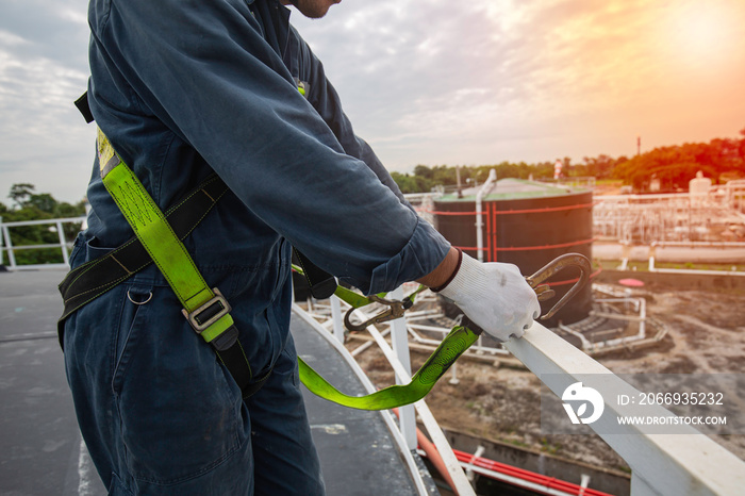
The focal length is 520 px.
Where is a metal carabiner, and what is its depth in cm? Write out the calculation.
Position in the image: (382, 316)
Edges: (344, 325), (417, 292)
Size in pixels = √((417 − 344)² + (325 − 292)²) = 80 px
Physical size ≈ 16.7 cm
Distance from the camera = focal length × physical size / size in pixels = 520 × 16.7 / 80 = 108.5 cm
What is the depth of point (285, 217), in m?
0.64
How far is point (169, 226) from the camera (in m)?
0.71
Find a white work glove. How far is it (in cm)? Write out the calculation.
Position in the image: (493, 297)
Edges: (456, 273), (532, 323)
Size in pixels = √((532 − 456)² + (323 − 273)²) = 91 px
Physical size ≈ 13.7 cm
Distance from the camera = focal length × physical size / size in pixels = 520 × 13.7 / 91 = 78.3 cm
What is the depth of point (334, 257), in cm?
65.9
